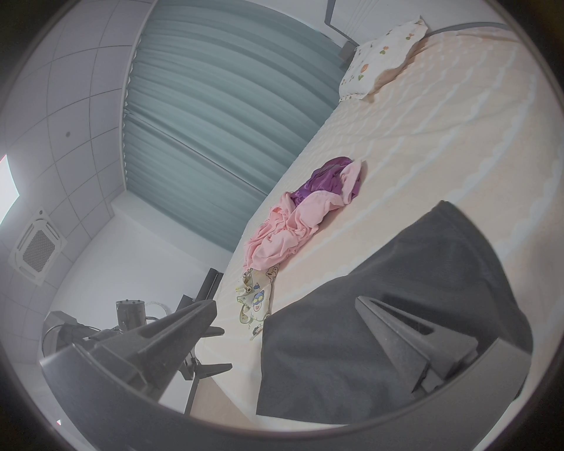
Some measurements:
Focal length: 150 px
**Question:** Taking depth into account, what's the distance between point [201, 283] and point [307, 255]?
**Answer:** 2.833 metres

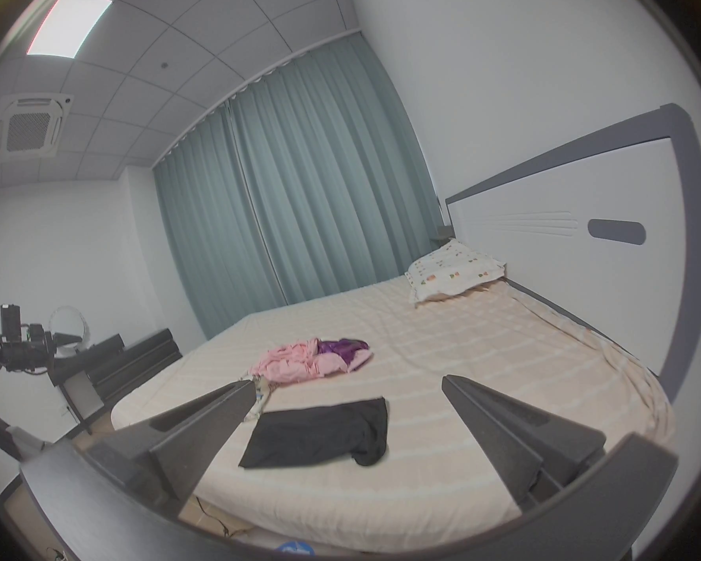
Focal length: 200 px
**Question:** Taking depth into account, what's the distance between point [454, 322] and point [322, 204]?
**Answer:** 1.553 metres

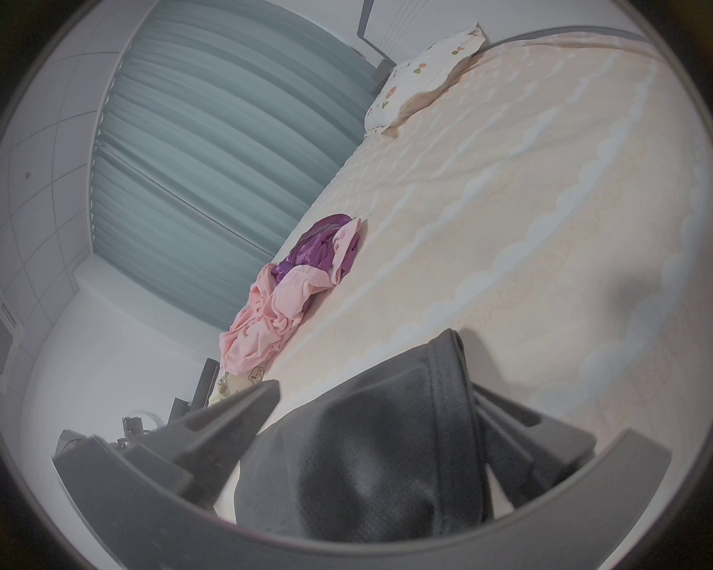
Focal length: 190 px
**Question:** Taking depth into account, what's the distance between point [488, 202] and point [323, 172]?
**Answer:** 1.465 metres

